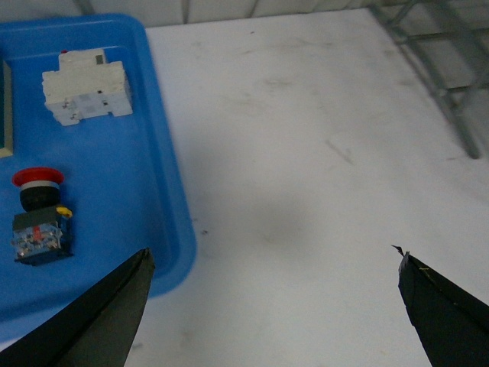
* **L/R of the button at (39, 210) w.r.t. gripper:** Left.
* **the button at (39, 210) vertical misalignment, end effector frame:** Down 68mm.
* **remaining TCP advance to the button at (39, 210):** 124mm.
